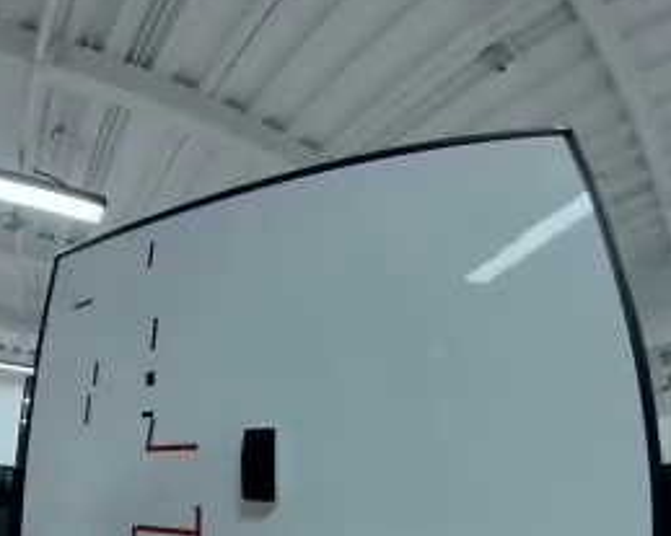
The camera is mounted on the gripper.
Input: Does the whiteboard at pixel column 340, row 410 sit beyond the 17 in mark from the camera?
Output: Yes.
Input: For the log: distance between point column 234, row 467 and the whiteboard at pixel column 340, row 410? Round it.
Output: My estimate is 19 cm.
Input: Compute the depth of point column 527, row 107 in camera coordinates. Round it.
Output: Roughly 214 cm.
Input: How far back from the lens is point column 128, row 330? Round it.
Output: I'd estimate 73 cm.
